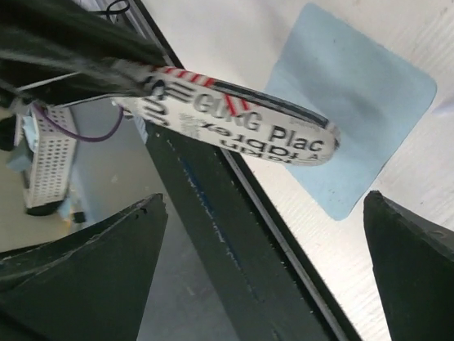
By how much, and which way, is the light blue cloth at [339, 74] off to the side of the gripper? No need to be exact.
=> 0.06 m right
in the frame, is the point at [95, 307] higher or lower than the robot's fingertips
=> lower
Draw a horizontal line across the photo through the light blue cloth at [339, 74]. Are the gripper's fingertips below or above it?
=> below
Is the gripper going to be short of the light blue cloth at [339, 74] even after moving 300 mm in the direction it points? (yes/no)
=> no
